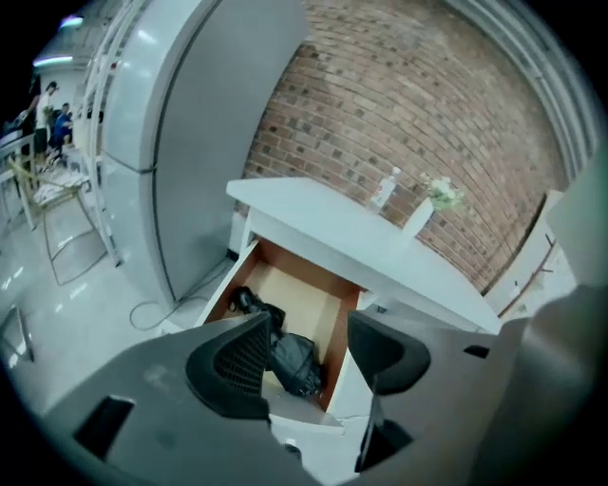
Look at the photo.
Comparing how far the white tabletop at <323, 219> and the tall grey cabinet at <205, 124> are from the camera, the farther is the tall grey cabinet.
Of the open drawer at <302, 292> and the umbrella at <293, 359>, the camera is farther from the open drawer.
The distance from the camera to the point at <294, 315> is 34.4 cm.
Compared with the point at <365, 336>, the point at <425, 143> is farther from the lens by 43.5 cm.
The z-distance from the camera to the point at <179, 213> is 40.7 cm.
The camera is separated from the point at <275, 362> by 22.6 cm.
Looking through the camera, the point at <196, 255> is about 61.0 cm away.
